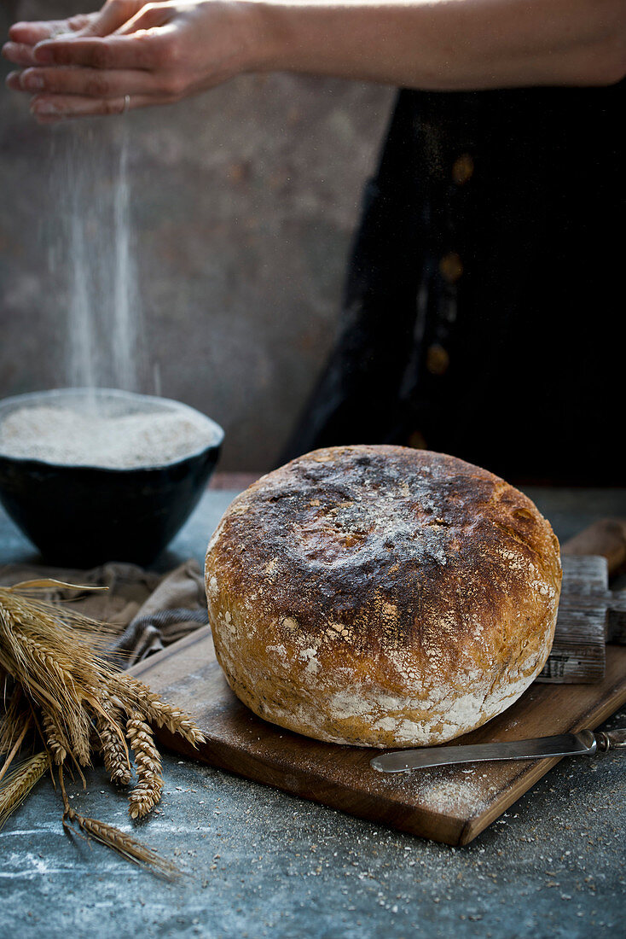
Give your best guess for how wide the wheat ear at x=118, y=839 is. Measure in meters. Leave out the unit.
0.01
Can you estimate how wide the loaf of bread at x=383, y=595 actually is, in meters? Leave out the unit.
0.21
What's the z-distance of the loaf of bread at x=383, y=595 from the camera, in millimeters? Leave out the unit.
764
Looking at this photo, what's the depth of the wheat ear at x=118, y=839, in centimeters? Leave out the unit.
72
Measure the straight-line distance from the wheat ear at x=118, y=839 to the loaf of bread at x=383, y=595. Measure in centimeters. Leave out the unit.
20
